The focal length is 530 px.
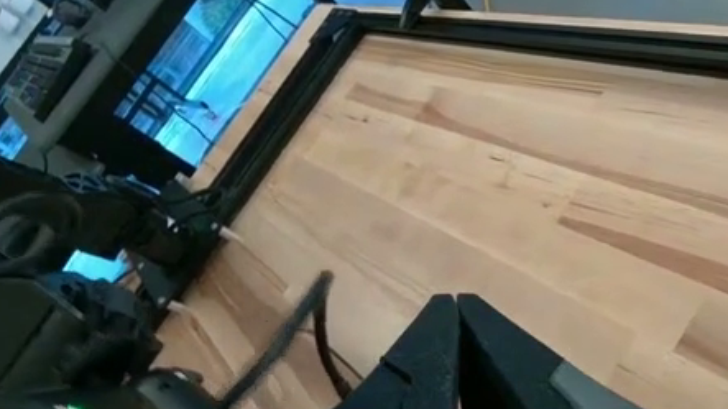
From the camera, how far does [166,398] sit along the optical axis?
256 millimetres

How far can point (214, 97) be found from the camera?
3.20 m

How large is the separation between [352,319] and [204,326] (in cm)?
22.4

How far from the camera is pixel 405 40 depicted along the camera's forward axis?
63.5 centimetres

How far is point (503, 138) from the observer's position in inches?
17.87

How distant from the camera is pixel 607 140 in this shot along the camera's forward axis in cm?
38.6

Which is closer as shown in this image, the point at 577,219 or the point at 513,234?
the point at 577,219

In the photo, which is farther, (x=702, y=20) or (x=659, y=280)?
(x=702, y=20)

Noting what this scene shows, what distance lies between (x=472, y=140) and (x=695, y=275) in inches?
8.99

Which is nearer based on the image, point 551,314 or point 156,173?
point 551,314

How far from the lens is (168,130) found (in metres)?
3.24

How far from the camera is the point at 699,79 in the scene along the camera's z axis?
0.36 metres

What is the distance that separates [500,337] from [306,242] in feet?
1.60

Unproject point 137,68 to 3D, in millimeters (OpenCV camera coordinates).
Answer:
(-383, -231, 951)

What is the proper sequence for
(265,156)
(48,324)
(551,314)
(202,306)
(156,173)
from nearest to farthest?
(48,324), (551,314), (202,306), (265,156), (156,173)

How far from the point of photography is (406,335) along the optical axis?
83 mm

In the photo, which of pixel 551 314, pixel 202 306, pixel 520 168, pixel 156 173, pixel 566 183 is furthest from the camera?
pixel 156 173

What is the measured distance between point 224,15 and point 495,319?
3487 mm

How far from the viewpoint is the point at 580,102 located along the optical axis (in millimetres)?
420

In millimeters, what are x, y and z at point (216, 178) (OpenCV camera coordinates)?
(-195, -34, 733)

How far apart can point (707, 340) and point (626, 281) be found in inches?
2.30

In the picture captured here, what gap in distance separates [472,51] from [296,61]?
0.31 m

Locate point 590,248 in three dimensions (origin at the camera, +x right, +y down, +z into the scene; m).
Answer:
(0.155, 0.030, 0.352)
